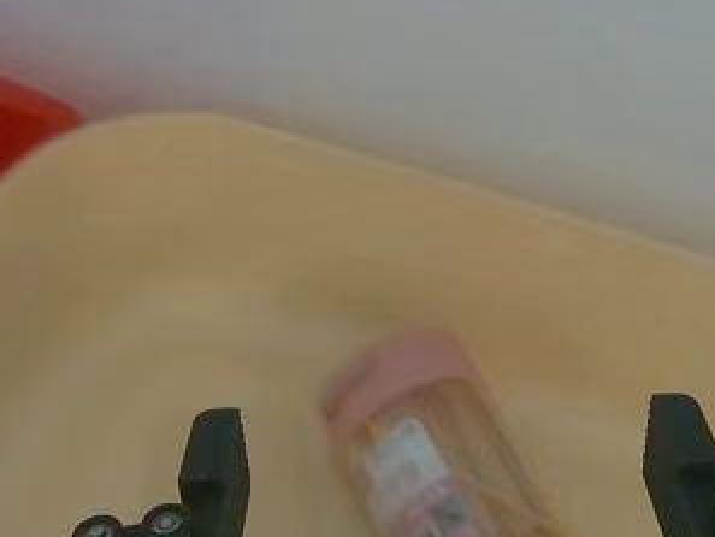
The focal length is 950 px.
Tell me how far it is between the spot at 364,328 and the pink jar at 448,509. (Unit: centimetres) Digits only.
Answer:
8.7
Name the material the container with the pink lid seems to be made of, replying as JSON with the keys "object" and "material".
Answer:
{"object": "container with the pink lid", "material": "plastic"}
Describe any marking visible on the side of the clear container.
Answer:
It has a pale, whitish and pink label or print with a small darker patch, too blurry to read.
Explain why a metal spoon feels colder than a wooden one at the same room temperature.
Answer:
Metal conducts heat away from your hand faster than wood does, so it feels colder.
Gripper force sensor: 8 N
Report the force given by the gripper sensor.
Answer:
8 N
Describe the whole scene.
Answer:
A clear container with a pink lid lies in what looks like a rounded, yellowish-beige tub or basin. Two dark gripper fingers reach in from the lower left and lower right. Behind the tub is a plain greyish surface, with a bit of something red at the left edge.
